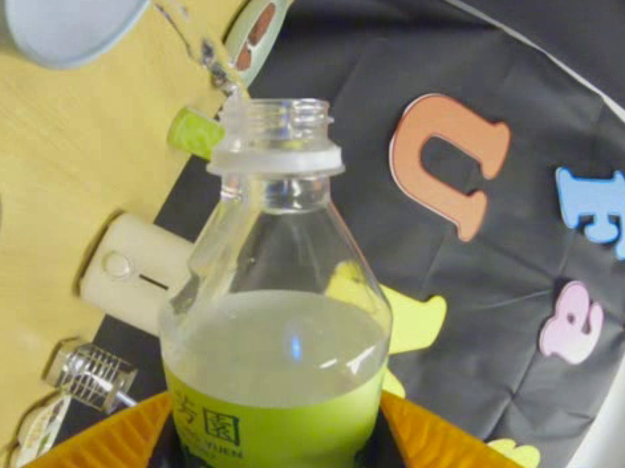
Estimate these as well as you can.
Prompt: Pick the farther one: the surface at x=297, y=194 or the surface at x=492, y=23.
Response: The surface at x=492, y=23

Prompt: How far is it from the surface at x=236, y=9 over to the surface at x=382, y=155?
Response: 42.0 cm

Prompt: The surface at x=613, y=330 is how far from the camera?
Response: 99.5 cm

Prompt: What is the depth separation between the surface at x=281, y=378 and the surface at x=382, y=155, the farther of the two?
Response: 73.2 cm

